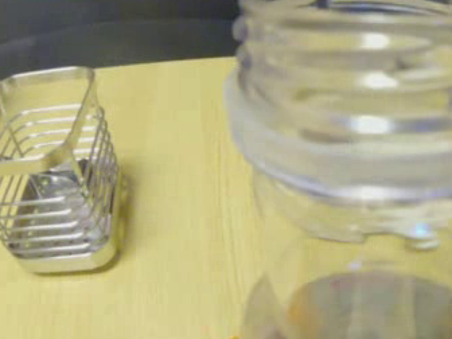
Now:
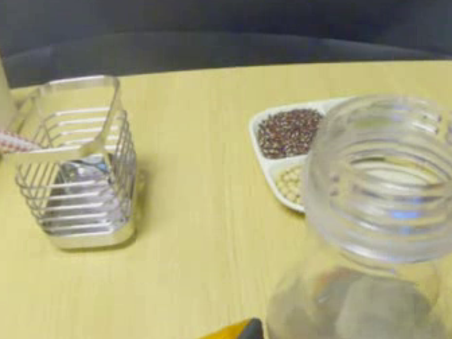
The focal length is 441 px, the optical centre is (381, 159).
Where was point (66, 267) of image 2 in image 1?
[40, 293]
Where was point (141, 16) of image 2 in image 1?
[130, 3]
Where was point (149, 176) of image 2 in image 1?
[133, 184]
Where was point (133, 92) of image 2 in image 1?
[113, 85]
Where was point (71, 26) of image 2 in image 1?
[55, 14]
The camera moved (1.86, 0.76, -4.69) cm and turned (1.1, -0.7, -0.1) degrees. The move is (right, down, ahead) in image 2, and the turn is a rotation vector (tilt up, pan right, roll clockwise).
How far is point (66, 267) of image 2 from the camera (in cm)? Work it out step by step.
Match in image 1: (40, 293)
Lens distortion: too large to triangulate
Depth by eye ≈ 24.0 cm
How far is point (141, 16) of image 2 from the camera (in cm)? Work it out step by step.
Match in image 1: (130, 3)
Lens distortion: too large to triangulate
Depth by eye ≈ 54.4 cm
